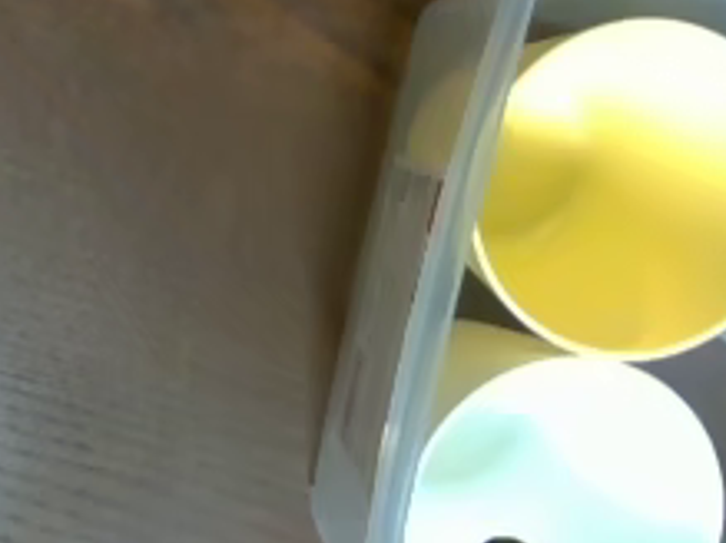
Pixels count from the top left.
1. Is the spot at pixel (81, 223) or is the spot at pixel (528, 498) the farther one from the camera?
the spot at pixel (81, 223)
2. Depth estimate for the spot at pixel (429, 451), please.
24.7 cm
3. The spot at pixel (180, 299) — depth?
31.1 cm
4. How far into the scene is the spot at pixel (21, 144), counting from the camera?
29.1 cm
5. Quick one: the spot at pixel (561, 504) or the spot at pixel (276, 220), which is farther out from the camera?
the spot at pixel (276, 220)
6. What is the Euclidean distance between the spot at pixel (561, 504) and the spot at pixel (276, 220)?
11.2 cm
